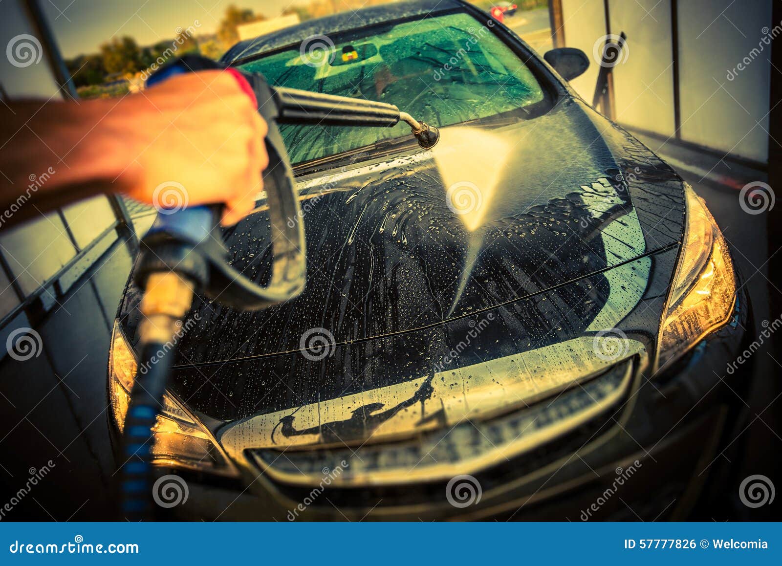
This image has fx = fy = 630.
Question: Distance of the car hood from the lens? No need to be exact.
Answer: 1.7 m

Question: Estimate the camera's range to the green tinted windshield at pixel x=402, y=79. No need to be exact.
Answer: 2.6 m

Question: At what distance from the camera does the point at x=369, y=472 appear? No need to be exact.
Answer: 1.4 m

Question: What is the depth value of the front bumper? No need to be exact.
Answer: 1.4 m

Question: From the camera's point of view, is the point at x=234, y=122 or the headlight at pixel x=698, y=284 farther away?
Answer: the headlight at pixel x=698, y=284

Question: Camera-to-point at x=198, y=435 range? No need to be exact.
Answer: 1.6 m

Question: Report the depth value at the point at x=699, y=359. No need to be exact.
Answer: 1.5 m

Question: For the log: distance between the point at x=234, y=122 and the front bumper at pixel x=546, y=476? No need to be exact.
Answer: 1.0 m

